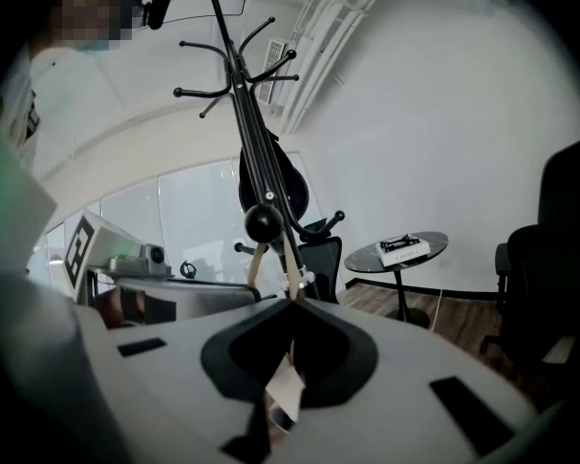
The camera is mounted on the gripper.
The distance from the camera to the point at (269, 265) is one thousand seven hundred ninety millimetres.
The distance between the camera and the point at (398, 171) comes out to one thousand one hundred fifty-five millimetres.
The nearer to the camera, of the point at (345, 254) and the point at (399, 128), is the point at (399, 128).
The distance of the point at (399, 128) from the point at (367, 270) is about one thousand three hundred fifty-five millimetres.
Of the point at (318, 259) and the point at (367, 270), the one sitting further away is the point at (318, 259).
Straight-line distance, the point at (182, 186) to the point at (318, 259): one thousand eight hundred eighty-two millimetres.
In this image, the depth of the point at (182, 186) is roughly one thousand five hundred ninety-two millimetres.
